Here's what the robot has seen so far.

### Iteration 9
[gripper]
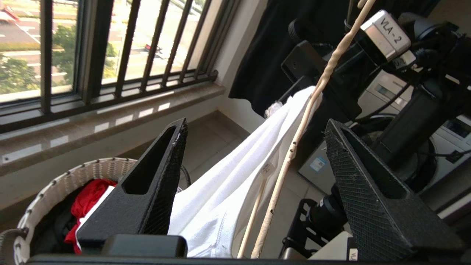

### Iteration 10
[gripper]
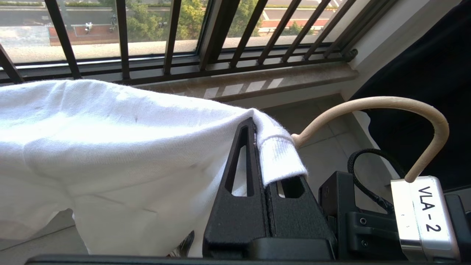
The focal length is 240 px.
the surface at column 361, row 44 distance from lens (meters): 1.178
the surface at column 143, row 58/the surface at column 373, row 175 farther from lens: surface at column 373, row 175
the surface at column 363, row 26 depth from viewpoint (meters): 1.088
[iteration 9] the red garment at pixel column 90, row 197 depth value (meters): 0.629
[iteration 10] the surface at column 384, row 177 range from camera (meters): 1.297
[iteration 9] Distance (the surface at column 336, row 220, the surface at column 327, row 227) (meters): 0.039
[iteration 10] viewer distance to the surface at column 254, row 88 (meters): 0.993
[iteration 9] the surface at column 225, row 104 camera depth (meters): 1.657
